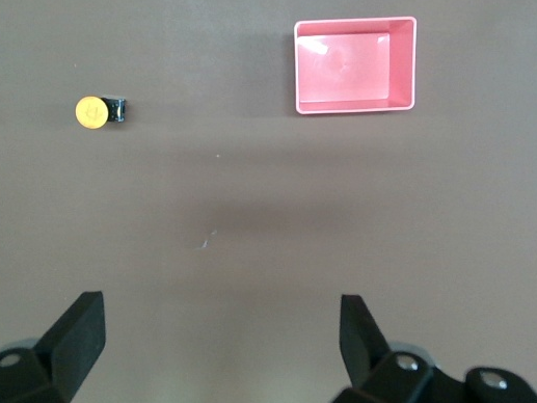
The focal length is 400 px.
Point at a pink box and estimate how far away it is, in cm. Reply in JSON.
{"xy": [355, 62], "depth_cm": 54.3}
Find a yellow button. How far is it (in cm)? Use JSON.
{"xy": [91, 112], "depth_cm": 47.9}
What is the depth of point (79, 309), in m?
0.13
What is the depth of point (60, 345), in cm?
11.6
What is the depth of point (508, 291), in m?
0.61
